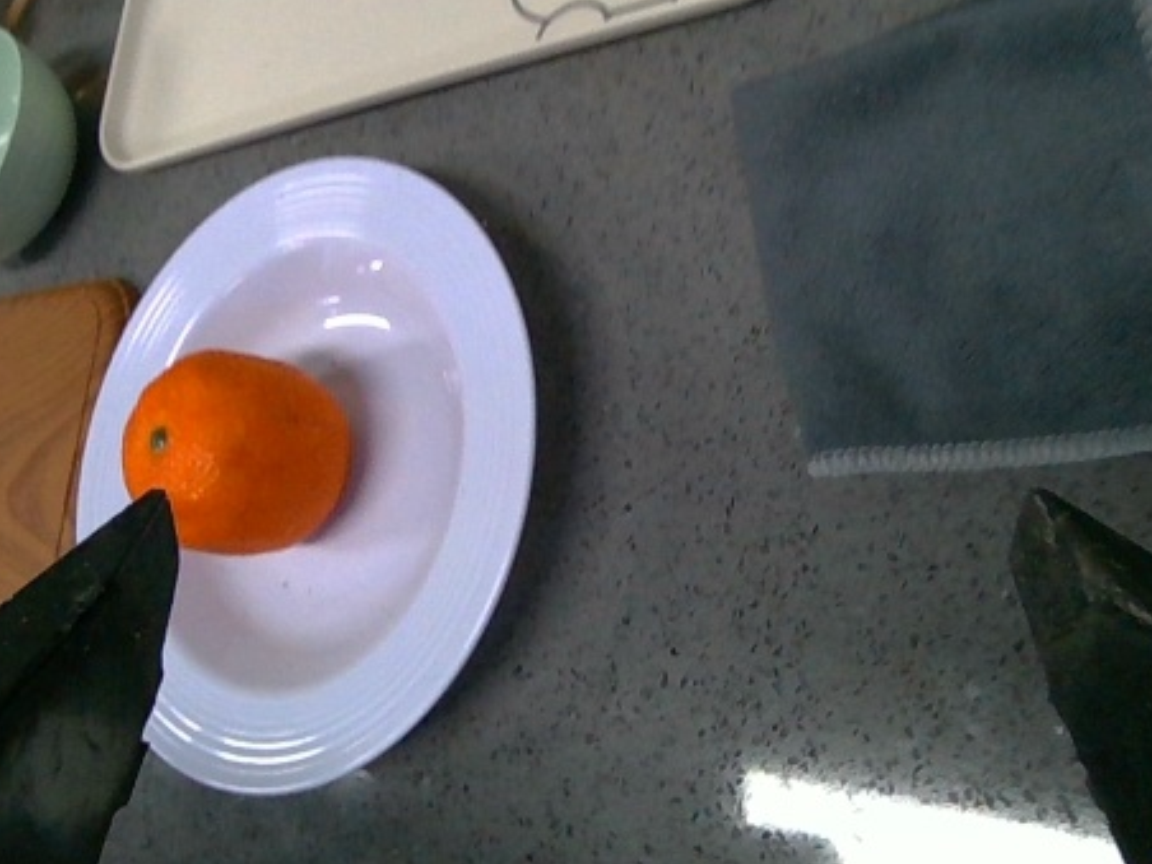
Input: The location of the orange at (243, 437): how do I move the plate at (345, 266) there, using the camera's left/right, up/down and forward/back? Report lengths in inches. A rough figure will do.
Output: left: 1 inch, down: 2 inches, back: 2 inches
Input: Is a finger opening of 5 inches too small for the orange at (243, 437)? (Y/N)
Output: N
